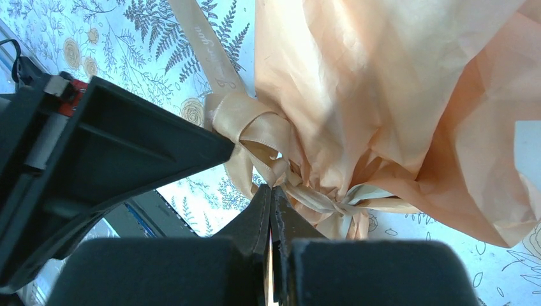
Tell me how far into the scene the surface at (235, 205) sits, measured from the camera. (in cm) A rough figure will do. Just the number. 27
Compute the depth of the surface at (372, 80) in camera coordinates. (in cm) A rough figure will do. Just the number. 12
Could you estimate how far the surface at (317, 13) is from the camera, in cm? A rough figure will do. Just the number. 11
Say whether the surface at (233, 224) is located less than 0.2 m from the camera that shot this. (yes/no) yes
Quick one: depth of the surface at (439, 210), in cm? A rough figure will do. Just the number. 13
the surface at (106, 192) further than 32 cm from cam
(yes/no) no
